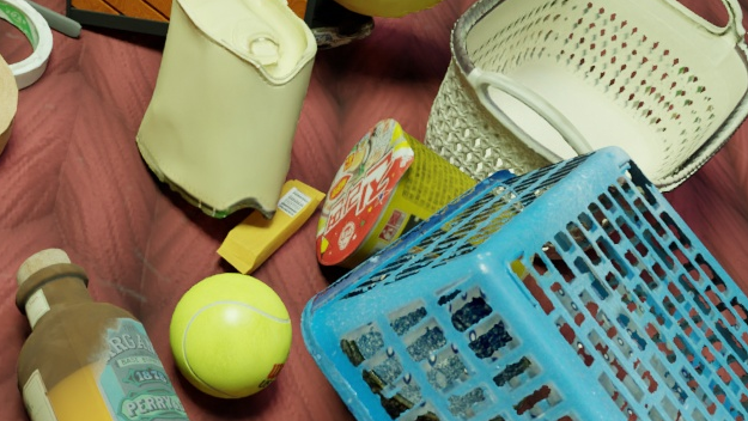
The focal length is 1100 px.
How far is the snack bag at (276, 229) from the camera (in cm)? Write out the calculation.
Opposite edges: (230, 265), (313, 187)
Actual span ≈ 7.2 cm
Apparent span = √((313 − 230)² + (265 − 187)²) = 114 px
Depth = focal length × actual span / apparent span = 1100 × 7.2 / 114 = 69.5 cm
